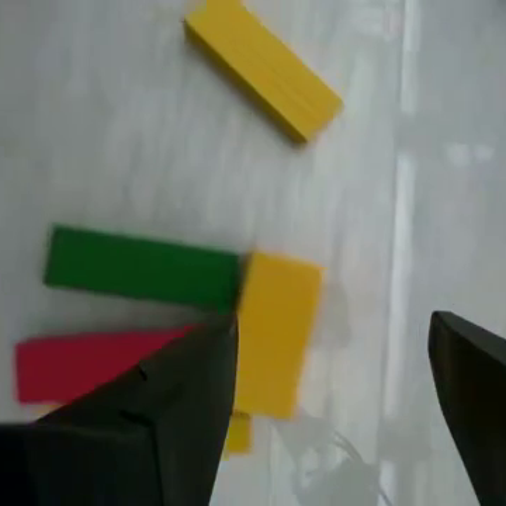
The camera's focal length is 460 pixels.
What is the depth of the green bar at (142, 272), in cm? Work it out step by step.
Physical span ≈ 2.4 cm
Edge pixels: (139, 298), (148, 239)
Span in pixels = √((148 - 139)² + (298 - 239)²) = 60 px
Distance from the camera = focal length × physical span / span in pixels = 460 × 2.4 / 60 = 18.4 cm
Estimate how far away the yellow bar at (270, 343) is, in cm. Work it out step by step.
Physical span ≈ 6.1 cm
Edge pixels: (256, 415), (287, 256)
Span in pixels = √((287 - 256)² + (415 - 256)²) = 162 px
Distance from the camera = focal length × physical span / span in pixels = 460 × 6.1 / 162 = 17.3 cm
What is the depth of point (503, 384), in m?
0.080
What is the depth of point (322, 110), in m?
0.193
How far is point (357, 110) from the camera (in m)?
0.209
